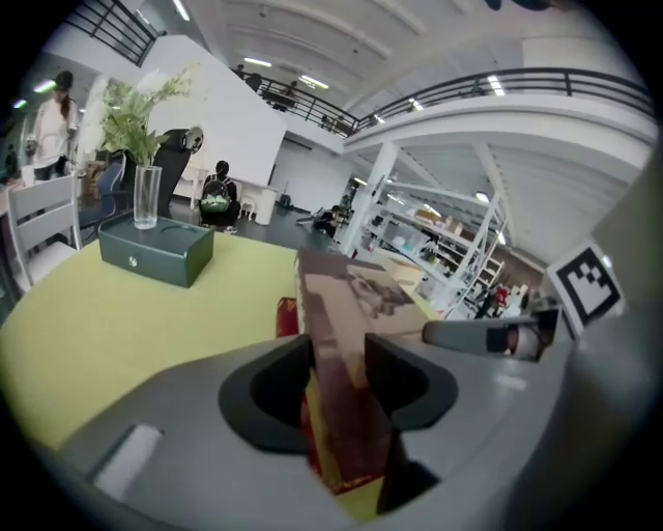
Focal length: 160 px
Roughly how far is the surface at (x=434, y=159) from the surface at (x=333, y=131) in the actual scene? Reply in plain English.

Estimated: 10.5 ft.

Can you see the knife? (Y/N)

N.

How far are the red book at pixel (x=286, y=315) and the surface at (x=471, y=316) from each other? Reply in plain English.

I'd say 19.7 ft.

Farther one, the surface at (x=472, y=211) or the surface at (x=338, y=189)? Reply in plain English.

The more distant is the surface at (x=338, y=189).

